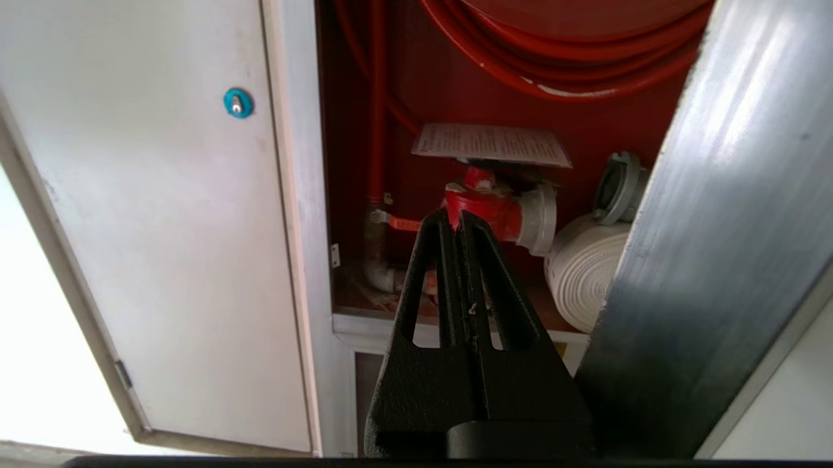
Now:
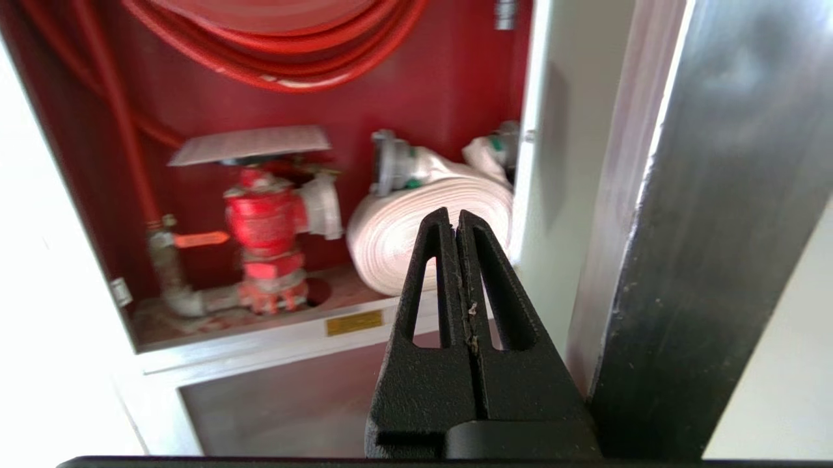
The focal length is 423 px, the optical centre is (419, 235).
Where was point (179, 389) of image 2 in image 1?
[356, 353]
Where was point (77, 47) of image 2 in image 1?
[360, 27]
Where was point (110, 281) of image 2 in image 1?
[330, 244]
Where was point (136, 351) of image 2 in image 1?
[333, 310]
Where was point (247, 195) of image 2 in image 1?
[468, 193]
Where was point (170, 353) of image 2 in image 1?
[359, 320]
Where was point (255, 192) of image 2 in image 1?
[477, 193]
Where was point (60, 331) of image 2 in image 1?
[271, 262]
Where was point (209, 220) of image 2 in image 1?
[418, 203]
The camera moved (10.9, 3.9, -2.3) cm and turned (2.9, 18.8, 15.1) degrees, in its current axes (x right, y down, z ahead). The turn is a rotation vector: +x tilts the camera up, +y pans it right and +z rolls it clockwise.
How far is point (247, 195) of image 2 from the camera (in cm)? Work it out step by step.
Match in image 1: (468, 193)
Lens distortion: small
Corrected for the turn = (468, 193) rotated by (-2.9, -18.8, -15.1) degrees = (319, 221)
Shift in x = 319 − 247 = 72 px
Pixels from centre = 319 − 419 = -100 px
Depth = (focal length × move right − pixels from centre × move ahead) / shift = (423 × 10.9 − (-100) × (-2.3)) / 72 = (4610.7 − 230) / 72 = 4380.7 / 72 = 60.8 cm
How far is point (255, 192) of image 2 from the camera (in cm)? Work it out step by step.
Match in image 1: (477, 193)
Lens distortion: small
Corrected for the turn = (477, 193) rotated by (-2.9, -18.8, -15.1) degrees = (328, 219)
Shift in x = 328 − 255 = 73 px
Pixels from centre = 328 − 419 = -91 px
Depth = (focal length × move right − pixels from centre × move ahead) / shift = (423 × 10.9 − (-91) × (-2.3)) / 73 = (4610.7 − 209.3) / 73 = 4401.4 / 73 = 60.3 cm
